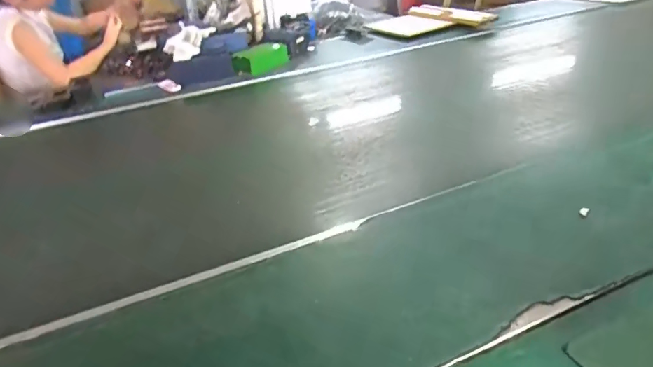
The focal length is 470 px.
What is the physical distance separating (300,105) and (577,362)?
3.985ft

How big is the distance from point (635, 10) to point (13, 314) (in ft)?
8.219

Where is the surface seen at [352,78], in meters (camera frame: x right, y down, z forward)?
(0.091, -0.374, 1.683)

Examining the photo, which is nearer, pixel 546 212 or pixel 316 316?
pixel 316 316

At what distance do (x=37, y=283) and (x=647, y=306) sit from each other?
1304 millimetres

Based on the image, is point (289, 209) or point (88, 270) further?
point (289, 209)

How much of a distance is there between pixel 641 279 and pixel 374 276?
1.109 ft

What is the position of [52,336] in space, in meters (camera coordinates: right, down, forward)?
(-0.345, 0.193, 0.594)

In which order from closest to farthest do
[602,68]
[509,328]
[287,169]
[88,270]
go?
[509,328]
[88,270]
[287,169]
[602,68]

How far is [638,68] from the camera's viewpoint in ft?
7.012

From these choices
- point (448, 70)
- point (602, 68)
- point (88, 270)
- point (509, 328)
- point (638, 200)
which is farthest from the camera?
point (602, 68)

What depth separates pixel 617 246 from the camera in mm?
654

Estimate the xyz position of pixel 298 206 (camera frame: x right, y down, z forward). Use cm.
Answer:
(-10.1, 8.1, 167.5)

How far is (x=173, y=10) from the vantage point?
192.7 centimetres

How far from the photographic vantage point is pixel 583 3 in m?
2.076

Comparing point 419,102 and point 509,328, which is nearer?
point 509,328

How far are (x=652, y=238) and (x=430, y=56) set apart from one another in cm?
129.2

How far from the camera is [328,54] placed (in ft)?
5.412

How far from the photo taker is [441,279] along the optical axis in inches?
25.71

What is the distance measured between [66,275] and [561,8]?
7.068 ft

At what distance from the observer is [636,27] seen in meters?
2.061

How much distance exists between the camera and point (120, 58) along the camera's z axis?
1623mm

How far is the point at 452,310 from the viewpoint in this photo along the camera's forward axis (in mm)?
627
